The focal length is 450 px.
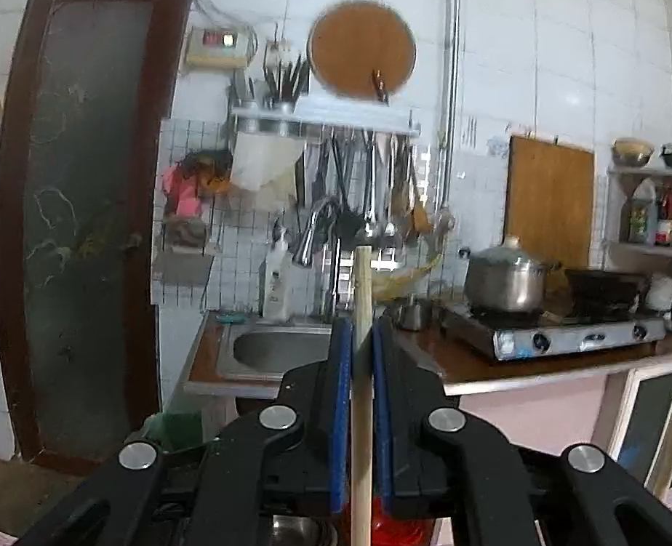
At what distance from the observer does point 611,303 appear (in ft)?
4.117

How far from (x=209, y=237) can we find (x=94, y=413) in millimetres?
820

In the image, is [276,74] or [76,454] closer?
[276,74]

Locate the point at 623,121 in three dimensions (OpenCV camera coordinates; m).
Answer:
(1.286, -0.650, 1.626)

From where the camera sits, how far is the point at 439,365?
3.555ft

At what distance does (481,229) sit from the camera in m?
1.538

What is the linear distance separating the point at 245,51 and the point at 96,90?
0.527 meters

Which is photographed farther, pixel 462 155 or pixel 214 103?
pixel 462 155

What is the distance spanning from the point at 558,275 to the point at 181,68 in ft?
5.047

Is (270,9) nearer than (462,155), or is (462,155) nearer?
(270,9)

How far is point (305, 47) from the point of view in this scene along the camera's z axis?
4.387ft

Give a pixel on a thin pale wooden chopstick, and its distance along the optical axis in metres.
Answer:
(361, 414), 0.118 metres

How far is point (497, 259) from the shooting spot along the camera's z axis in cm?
117.3

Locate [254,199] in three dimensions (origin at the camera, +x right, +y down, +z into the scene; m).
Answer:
(-0.234, -0.208, 1.268)

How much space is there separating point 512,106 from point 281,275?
1044mm

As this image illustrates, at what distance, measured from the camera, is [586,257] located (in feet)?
5.378

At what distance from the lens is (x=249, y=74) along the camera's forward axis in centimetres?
129.8

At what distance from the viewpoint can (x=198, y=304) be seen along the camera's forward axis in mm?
1412
